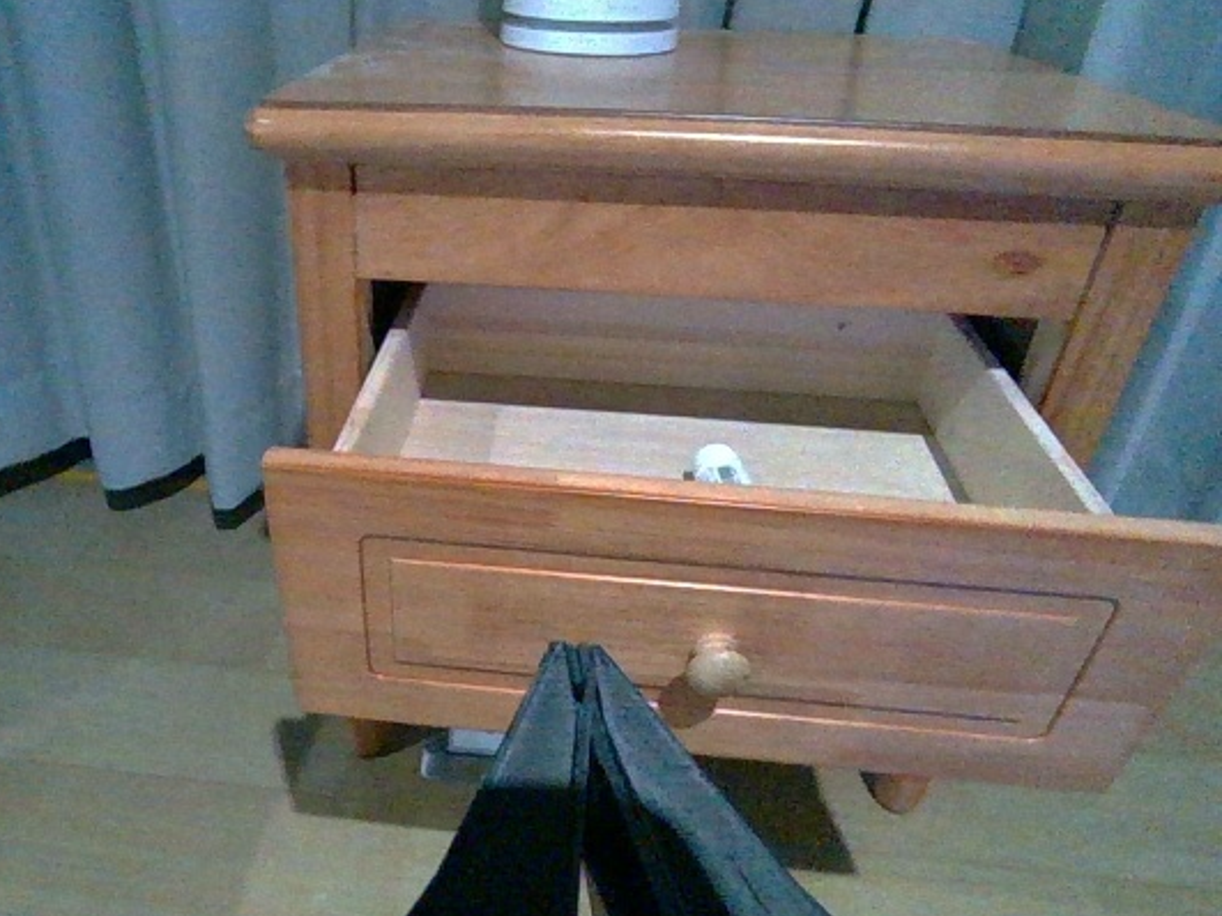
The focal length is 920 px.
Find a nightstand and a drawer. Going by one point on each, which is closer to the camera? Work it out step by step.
Nightstand: pixel (732, 240), depth ≈ 46.2 cm
Drawer: pixel (923, 585), depth ≈ 35.2 cm
Comparison: 35.2 < 46.2
Closer: drawer
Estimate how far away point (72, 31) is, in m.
0.733
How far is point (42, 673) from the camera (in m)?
0.799
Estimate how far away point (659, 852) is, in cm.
6.9
